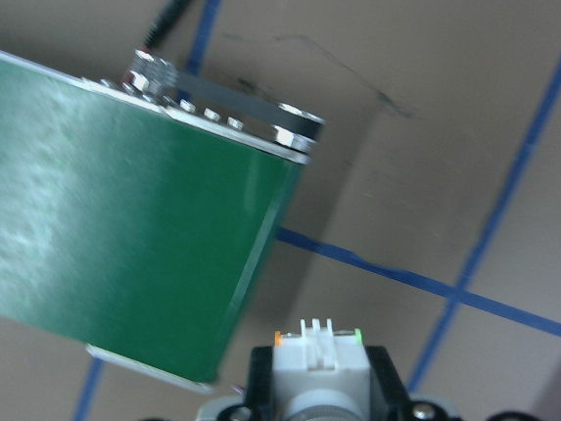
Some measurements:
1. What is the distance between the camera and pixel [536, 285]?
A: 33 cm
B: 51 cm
A
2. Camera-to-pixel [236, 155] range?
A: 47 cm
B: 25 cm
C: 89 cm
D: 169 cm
B
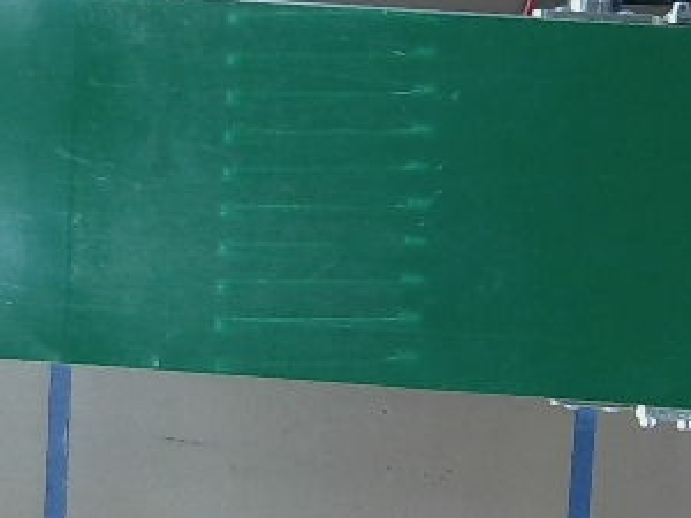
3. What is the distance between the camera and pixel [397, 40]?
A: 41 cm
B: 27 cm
A
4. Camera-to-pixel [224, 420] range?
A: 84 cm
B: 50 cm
B
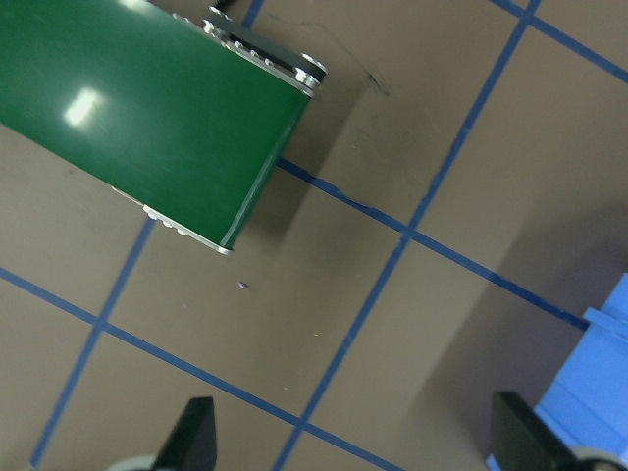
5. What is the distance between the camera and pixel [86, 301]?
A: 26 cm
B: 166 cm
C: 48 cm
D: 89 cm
C
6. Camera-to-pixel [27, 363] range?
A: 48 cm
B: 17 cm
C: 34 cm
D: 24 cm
A
